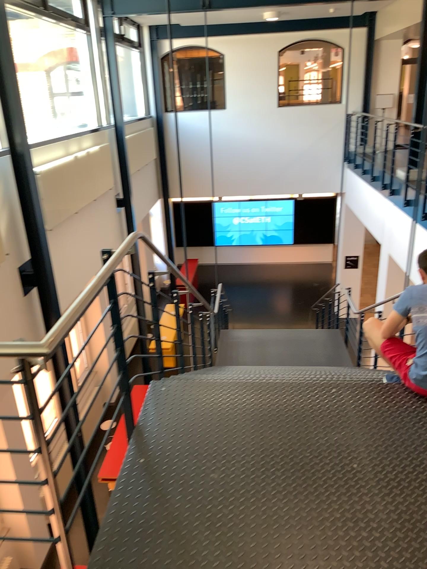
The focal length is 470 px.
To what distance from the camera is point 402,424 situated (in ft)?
7.82

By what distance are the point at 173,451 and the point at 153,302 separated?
130 centimetres

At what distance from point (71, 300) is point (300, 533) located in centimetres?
128

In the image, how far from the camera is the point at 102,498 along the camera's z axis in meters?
2.03

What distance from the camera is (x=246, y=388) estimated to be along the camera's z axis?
2.75 metres

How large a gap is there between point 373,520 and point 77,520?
3.79 ft

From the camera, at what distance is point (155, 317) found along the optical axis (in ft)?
11.3

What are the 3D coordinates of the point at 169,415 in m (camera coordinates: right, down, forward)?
(-0.23, 0.74, 2.54)

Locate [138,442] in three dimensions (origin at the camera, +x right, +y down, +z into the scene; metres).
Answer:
(-0.37, 0.82, 2.36)

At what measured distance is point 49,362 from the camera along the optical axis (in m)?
1.61

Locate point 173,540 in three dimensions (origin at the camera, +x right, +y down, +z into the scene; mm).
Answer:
(-150, 1008, 1819)

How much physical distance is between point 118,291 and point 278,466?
3.82 feet

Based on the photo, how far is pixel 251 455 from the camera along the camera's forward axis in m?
2.24

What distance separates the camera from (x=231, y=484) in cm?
207

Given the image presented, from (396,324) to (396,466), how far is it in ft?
2.80

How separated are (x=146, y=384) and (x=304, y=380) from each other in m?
0.98

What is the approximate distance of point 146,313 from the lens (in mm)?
3250

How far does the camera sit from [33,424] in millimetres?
1515
